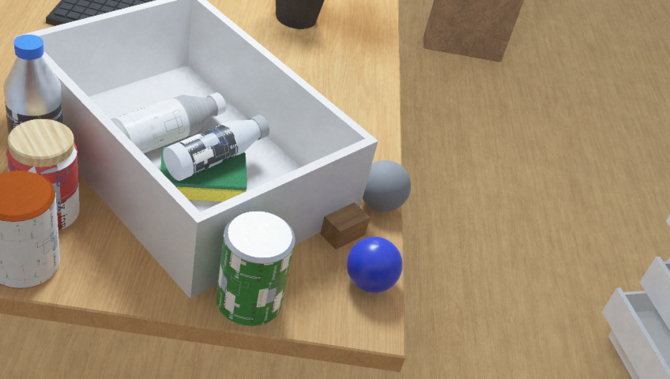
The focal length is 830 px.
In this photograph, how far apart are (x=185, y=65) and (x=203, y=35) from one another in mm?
77

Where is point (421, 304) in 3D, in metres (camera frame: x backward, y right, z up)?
(-2.212, 0.231, -0.307)

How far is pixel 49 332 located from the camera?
76.51 inches

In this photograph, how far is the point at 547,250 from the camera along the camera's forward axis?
2455 millimetres

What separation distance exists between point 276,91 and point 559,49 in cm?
251.8

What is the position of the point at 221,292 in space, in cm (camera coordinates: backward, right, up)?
(-88.6, -12.1, -11.0)

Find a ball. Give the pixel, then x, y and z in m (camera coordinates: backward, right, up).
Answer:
(386, 185), at (-1.029, 0.064, 0.004)

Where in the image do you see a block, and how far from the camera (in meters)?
[344,225], 0.998 meters

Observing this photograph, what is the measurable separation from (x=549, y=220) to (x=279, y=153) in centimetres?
162.4

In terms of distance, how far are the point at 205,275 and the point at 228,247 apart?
3.41 inches

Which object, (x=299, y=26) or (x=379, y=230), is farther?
(x=299, y=26)

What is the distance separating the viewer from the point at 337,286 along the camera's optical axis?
96.7cm

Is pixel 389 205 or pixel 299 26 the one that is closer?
pixel 389 205

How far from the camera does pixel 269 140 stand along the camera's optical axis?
113.7 centimetres

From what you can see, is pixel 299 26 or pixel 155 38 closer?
pixel 155 38

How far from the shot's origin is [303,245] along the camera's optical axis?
3.298 feet

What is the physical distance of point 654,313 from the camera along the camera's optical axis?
2162 mm

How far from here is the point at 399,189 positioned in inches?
40.70

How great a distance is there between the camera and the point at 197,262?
0.881 meters
